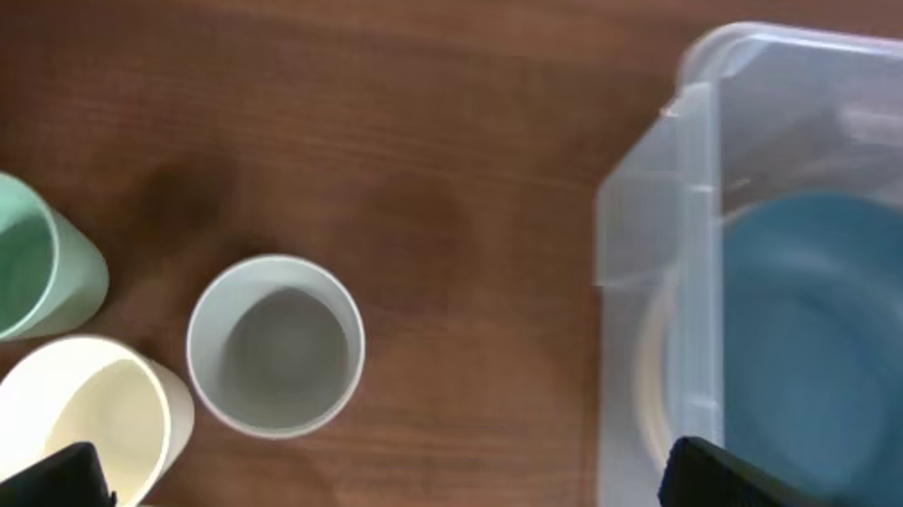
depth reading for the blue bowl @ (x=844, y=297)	330 mm
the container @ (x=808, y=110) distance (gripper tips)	282 mm
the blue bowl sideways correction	right by 259 mm
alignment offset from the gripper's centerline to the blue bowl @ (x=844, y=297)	right by 259 mm; down by 89 mm
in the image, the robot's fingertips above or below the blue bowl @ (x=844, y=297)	below
